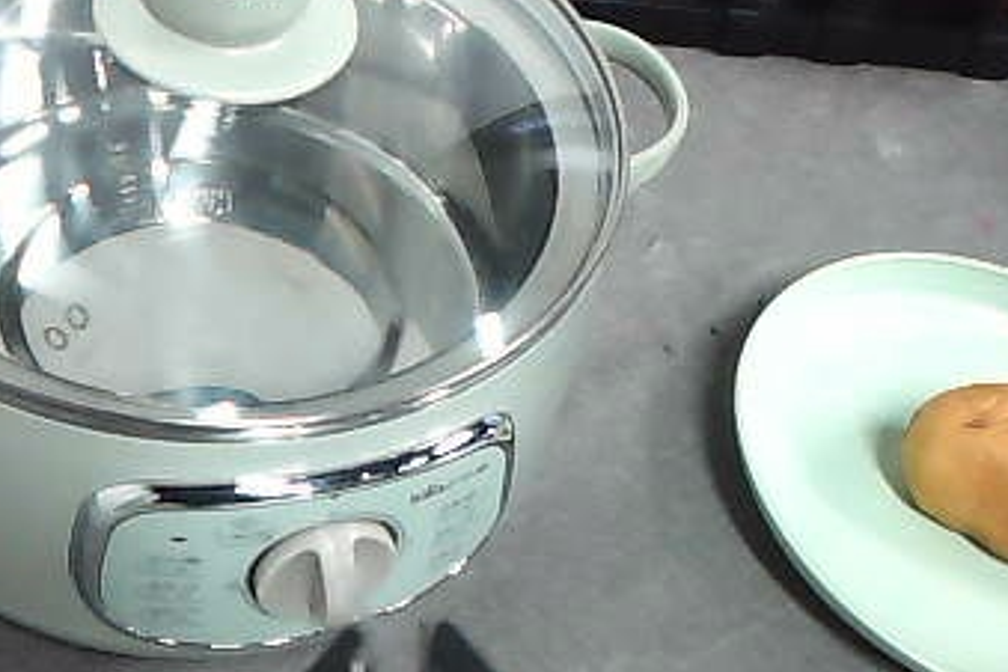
Question: Width of the knob seen at (x=322, y=578) greater than 20mm? Yes or no?
Answer: Yes

Question: distance the knob seen at (x=322, y=578) and the green plate seen at (x=884, y=328)
Give it in millimetres. No need to be exact. Digits only.
Answer: 312

Question: Depth estimate for the green plate seen at (x=884, y=328), please. Give it in millimetres. No need to be exact. Digits only.
Answer: 559

